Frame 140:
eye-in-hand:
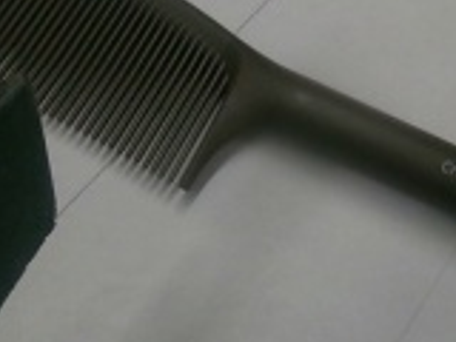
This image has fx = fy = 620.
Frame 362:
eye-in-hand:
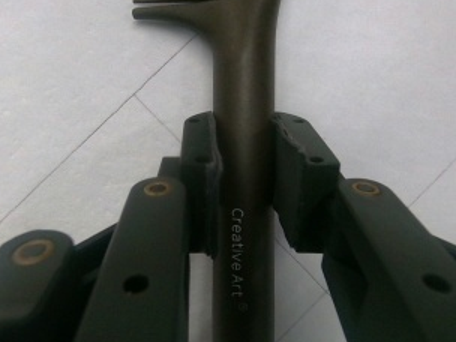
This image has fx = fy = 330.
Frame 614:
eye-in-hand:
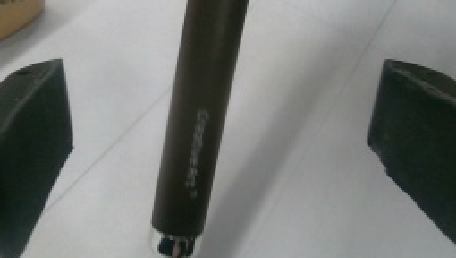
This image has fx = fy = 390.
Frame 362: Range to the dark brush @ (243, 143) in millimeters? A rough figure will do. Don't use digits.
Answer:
Eighty-nine millimetres
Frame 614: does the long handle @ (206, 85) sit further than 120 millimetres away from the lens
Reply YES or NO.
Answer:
NO
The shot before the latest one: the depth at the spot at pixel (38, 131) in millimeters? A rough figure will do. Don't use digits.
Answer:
One hundred three millimetres
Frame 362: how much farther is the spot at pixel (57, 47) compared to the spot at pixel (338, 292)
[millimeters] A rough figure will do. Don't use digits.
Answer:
Twenty-eight millimetres
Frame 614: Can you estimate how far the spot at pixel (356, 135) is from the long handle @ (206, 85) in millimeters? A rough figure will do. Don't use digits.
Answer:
One hundred seventy-eight millimetres
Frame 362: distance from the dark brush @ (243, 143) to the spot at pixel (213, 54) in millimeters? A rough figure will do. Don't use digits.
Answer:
Twenty-eight millimetres
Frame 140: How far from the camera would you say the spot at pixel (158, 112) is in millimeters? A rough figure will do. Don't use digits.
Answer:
One hundred seventy-eight millimetres
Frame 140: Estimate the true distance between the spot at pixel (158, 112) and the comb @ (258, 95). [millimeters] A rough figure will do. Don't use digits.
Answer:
Twenty-nine millimetres
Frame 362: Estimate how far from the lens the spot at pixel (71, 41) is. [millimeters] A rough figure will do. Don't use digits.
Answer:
One hundred three millimetres
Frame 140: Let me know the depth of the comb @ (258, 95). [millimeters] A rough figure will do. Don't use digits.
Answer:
One hundred seventy-one millimetres
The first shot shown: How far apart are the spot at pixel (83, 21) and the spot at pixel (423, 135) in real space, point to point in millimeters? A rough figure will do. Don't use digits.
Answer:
One hundred three millimetres
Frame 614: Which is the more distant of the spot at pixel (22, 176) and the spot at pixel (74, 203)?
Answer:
The spot at pixel (74, 203)
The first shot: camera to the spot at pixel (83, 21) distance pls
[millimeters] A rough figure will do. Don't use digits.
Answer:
One hundred eighty-five millimetres
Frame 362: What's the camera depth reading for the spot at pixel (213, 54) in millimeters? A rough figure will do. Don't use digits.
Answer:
Ninety-three millimetres
